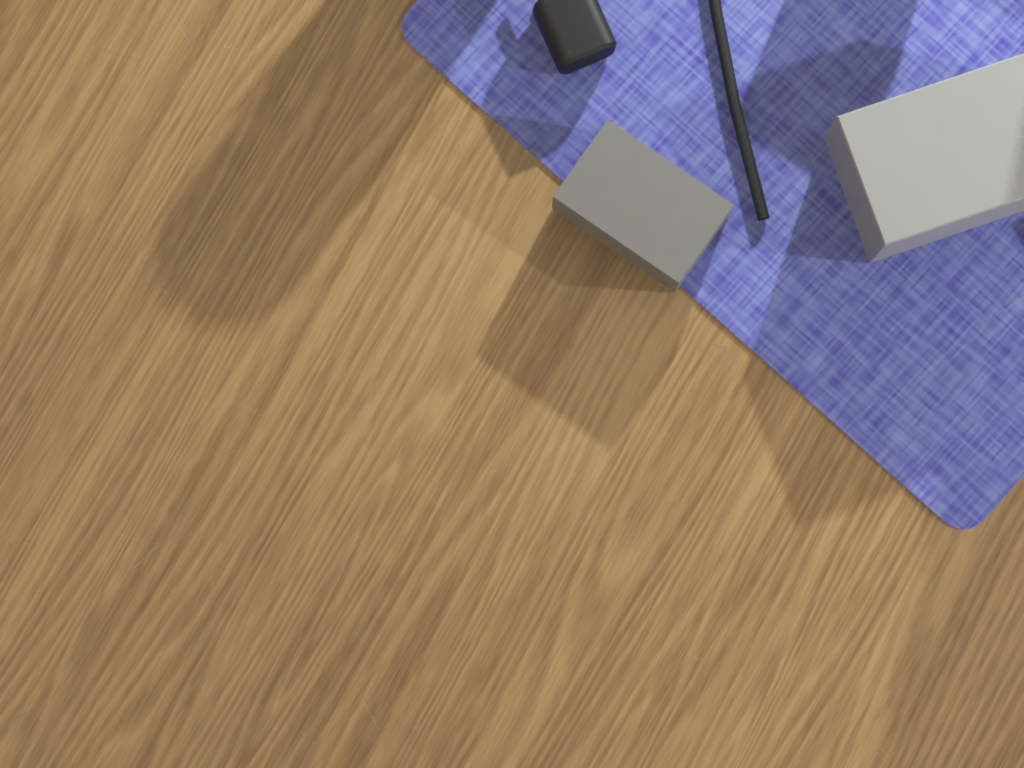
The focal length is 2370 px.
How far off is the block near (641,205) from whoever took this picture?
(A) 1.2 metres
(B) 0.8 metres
A

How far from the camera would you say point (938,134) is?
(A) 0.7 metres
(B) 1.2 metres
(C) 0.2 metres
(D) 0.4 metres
B

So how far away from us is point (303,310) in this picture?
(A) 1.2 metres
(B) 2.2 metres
A

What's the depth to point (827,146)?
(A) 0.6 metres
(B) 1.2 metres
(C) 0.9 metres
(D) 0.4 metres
B

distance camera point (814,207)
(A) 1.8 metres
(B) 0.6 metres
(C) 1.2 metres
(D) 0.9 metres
C

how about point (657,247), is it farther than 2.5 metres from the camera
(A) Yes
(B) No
B

